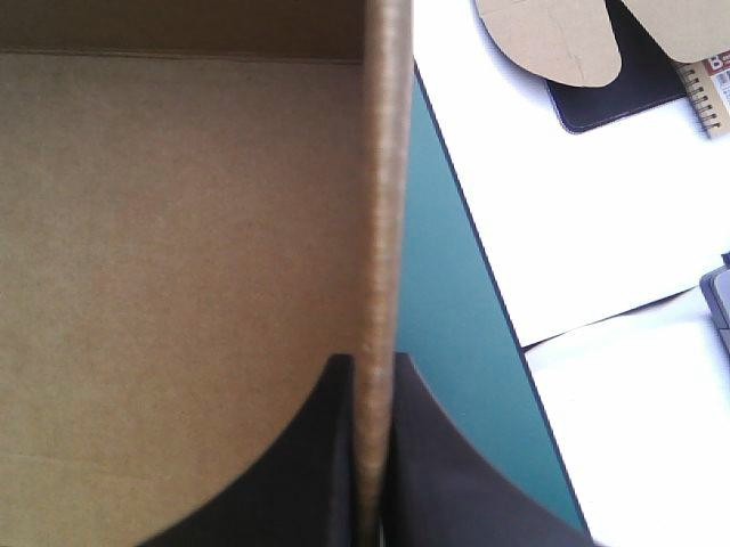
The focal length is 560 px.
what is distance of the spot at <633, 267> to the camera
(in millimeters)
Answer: 367
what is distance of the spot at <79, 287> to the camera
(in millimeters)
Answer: 196
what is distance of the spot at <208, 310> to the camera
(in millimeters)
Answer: 187
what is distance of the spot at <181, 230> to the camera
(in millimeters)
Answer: 188
